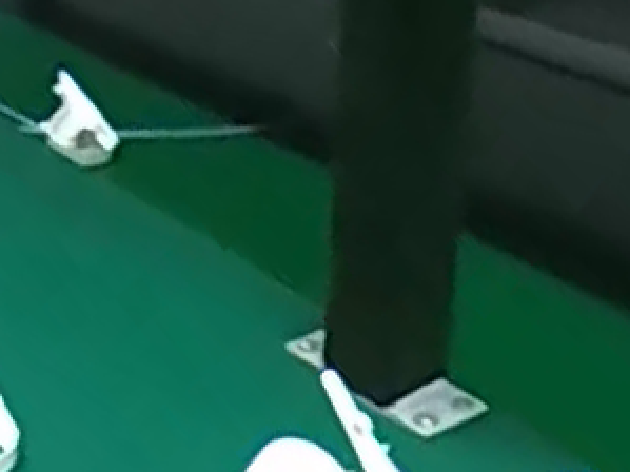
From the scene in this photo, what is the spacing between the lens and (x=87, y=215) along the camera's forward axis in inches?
40.01

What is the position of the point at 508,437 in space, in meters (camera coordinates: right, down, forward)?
(0.090, 0.094, 0.678)

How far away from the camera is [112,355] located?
1.151 m

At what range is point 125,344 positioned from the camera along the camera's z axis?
1.130m

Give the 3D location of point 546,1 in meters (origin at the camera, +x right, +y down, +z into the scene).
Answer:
(0.301, -0.306, 1.927)

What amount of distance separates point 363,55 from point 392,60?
0.043ft

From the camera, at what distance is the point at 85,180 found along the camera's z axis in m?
0.973

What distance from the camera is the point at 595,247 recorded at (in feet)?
3.353

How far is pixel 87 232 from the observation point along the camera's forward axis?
101.4 centimetres

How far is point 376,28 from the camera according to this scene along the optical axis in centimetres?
62.2

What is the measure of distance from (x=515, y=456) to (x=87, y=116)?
16.65 inches

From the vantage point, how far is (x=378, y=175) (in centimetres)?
67.1

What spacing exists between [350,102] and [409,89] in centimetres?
2.6

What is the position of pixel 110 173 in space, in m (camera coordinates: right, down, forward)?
(-0.137, -0.042, 0.956)

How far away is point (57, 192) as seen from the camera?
1.006 m
